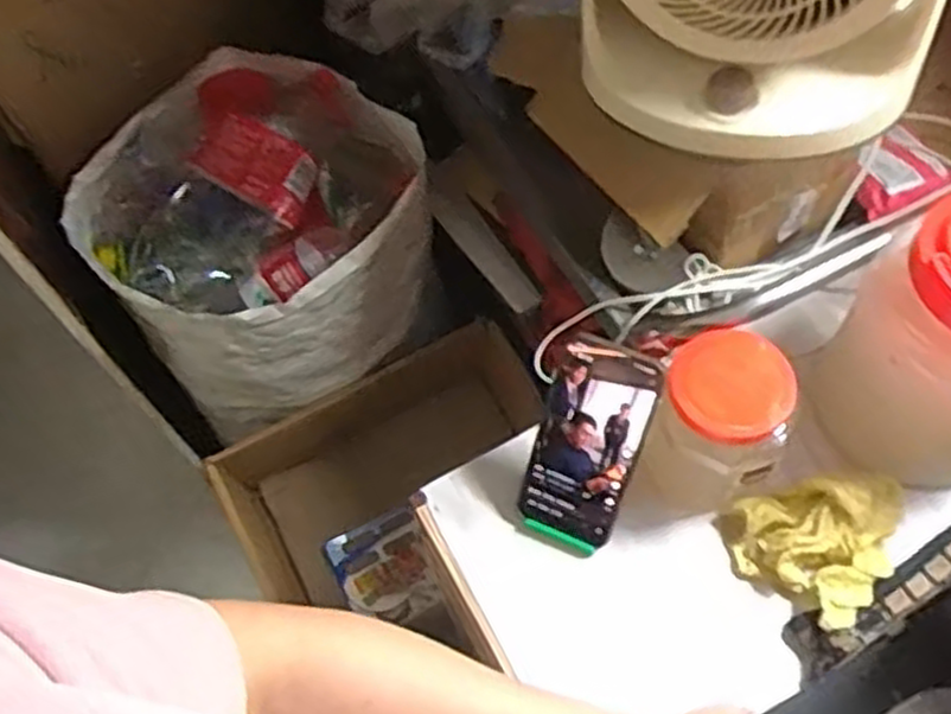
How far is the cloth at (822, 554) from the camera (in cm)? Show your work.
Edges: (719, 519), (901, 519)
Physical size ≈ 13.7 cm
Size in the image = 901 − 719 = 182 px
Focal length ≈ 890 px
Depth = focal length × physical size ÷ size in the image = 890 × 13.7 ÷ 182 = 67.0 cm
